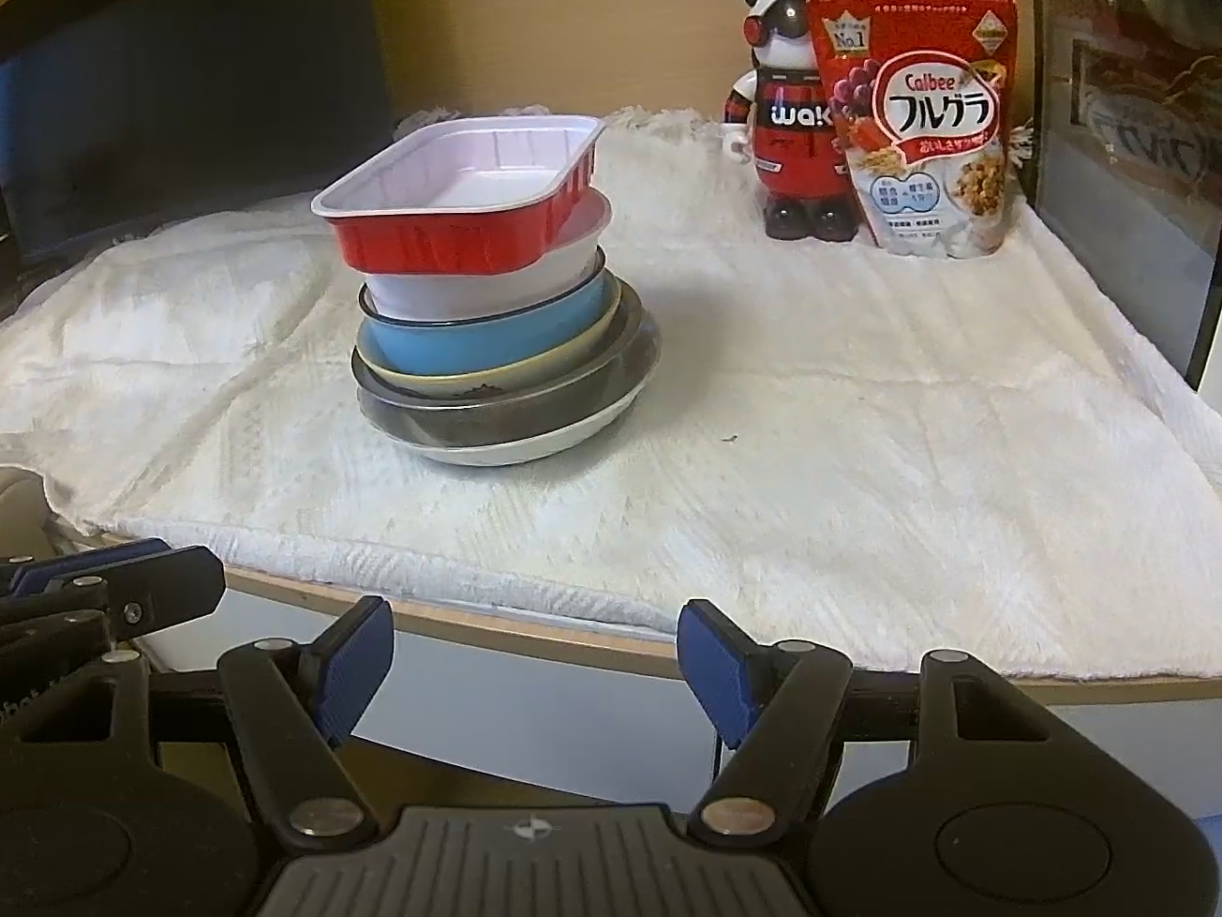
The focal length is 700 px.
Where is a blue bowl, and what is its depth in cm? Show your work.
Location: (417, 348)
Opposite edges: (365, 338), (607, 300)
Apparent size = √((607 - 365)² + (338 - 300)²) = 245 px
Physical size ≈ 13.3 cm
Distance from the camera = focal length · physical size / apparent size = 700 · 13.3 / 245 = 38.0 cm
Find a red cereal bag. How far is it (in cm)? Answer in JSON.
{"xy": [911, 55], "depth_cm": 45.9}
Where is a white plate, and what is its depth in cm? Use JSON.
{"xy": [526, 449], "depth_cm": 36.6}
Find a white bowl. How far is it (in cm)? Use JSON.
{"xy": [401, 296], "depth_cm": 33.6}
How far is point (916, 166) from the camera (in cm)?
48.1
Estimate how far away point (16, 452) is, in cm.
48.0
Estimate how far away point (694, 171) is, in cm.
64.9
